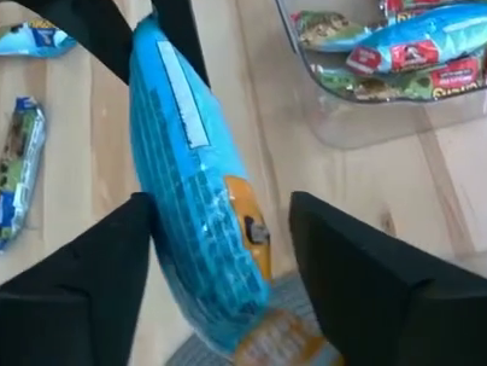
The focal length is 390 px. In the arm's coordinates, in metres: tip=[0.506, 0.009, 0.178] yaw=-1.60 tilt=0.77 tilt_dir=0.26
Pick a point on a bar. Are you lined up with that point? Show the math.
Bar: pixel (188, 161)
Where the gripper would land, going straight down: (231, 214)
Gap right in the picture ≈ -0.008 m
Gap up in the picture ≈ 0.011 m
Picture right, in the arm's axes = (cos(yaw), sin(yaw)) = (cos(-1.60), sin(-1.60)) = (-0.029, -1.000)
Picture up, in the arm's axes = (-sin(yaw), cos(yaw)) = (1.000, -0.029)
Move = gap right * picture right + gap up * picture up = -0.008 * (-0.029, -1.000) + 0.011 * (1.000, -0.029) = (0.011, 0.008) m
Goal = tip + move = (0.506, 0.009) + (0.011, 0.008) = (0.517, 0.017) m
Length of the move = sqrt(0.011^2 + 0.008^2) = 0.014 m
Lined up (within 0.02 m)? 0.014 < 0.02, so yes
